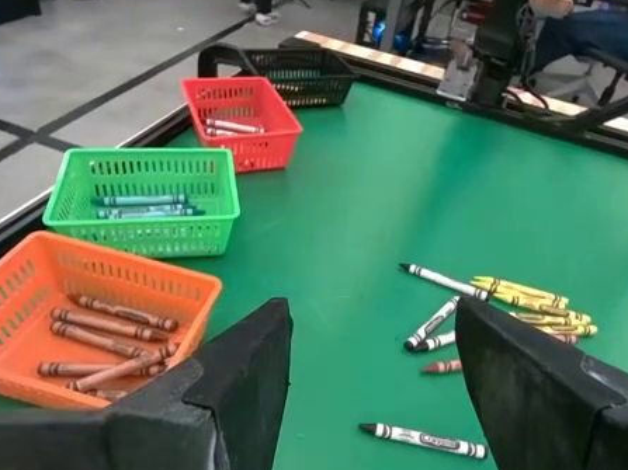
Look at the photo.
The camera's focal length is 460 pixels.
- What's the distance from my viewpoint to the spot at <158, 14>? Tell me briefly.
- 8.0ft from the camera.
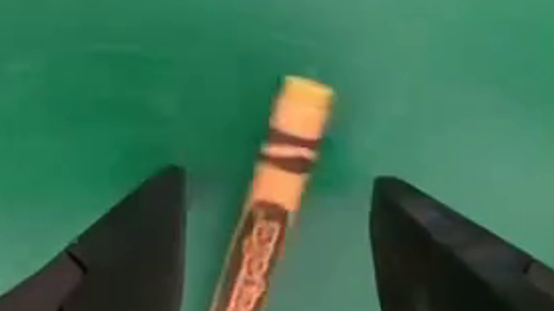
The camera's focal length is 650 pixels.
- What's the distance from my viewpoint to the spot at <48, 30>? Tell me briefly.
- 0.3ft from the camera.
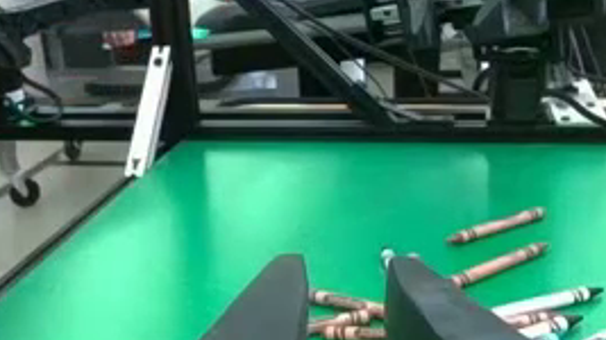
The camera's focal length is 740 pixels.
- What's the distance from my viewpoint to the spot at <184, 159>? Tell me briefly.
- 2.5ft from the camera.
